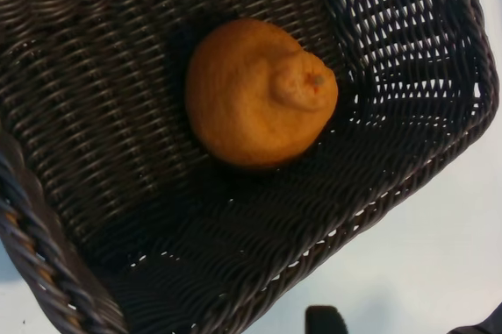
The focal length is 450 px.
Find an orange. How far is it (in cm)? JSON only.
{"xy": [257, 94], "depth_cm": 27.8}
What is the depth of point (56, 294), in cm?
19.4
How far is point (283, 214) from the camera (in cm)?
28.6
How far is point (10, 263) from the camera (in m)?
0.265
